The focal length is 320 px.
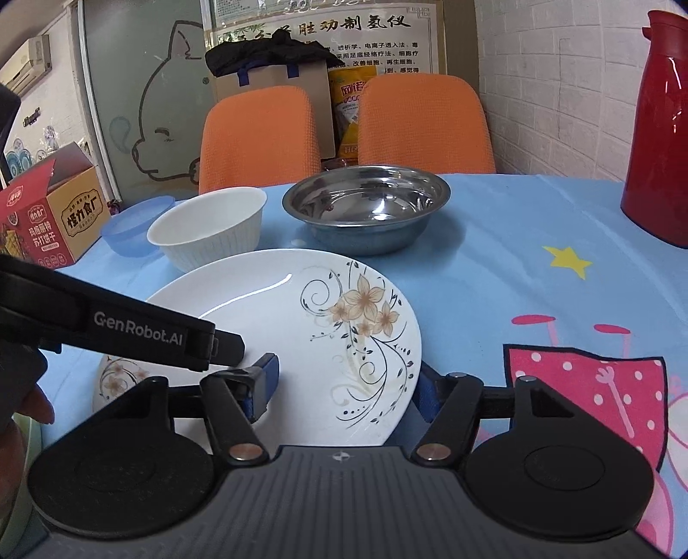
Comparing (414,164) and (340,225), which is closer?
(340,225)

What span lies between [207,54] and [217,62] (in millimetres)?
91

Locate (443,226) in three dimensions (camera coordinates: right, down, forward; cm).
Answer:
(9.2, -5.0, 28.2)

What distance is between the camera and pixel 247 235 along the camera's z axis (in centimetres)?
24.4

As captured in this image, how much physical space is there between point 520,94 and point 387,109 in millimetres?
416

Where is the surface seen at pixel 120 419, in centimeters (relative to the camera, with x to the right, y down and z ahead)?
(-5.3, 3.3, 5.7)

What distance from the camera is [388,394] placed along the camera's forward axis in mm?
125

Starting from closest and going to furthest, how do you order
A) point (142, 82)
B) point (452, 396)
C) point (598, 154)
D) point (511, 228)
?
point (452, 396) < point (511, 228) < point (598, 154) < point (142, 82)

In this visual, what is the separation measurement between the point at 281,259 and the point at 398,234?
0.089 m

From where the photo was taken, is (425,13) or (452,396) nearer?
(452,396)

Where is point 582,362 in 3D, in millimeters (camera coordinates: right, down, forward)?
(139, 47, 144)

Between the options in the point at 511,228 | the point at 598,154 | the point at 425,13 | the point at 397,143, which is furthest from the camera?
the point at 425,13

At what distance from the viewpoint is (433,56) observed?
3.209 ft

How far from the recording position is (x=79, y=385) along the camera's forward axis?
16.3cm

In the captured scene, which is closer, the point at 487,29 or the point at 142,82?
the point at 487,29

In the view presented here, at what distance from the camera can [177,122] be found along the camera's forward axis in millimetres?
1198

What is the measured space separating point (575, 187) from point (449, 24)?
996 mm

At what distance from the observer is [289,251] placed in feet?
0.637

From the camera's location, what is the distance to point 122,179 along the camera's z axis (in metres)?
1.355

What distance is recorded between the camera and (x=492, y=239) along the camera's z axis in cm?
25.8

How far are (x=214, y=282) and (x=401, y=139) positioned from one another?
0.712 meters

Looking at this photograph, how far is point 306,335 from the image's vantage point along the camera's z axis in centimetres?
17.2

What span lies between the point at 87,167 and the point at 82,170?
0.034 ft
